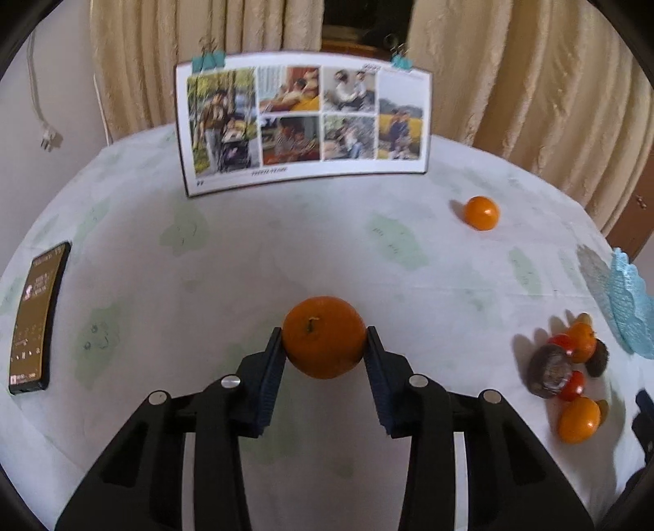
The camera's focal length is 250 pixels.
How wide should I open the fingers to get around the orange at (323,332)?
around 0.035 metres
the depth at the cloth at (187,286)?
around 0.158 metres
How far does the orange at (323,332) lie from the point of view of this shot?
around 0.100 metres
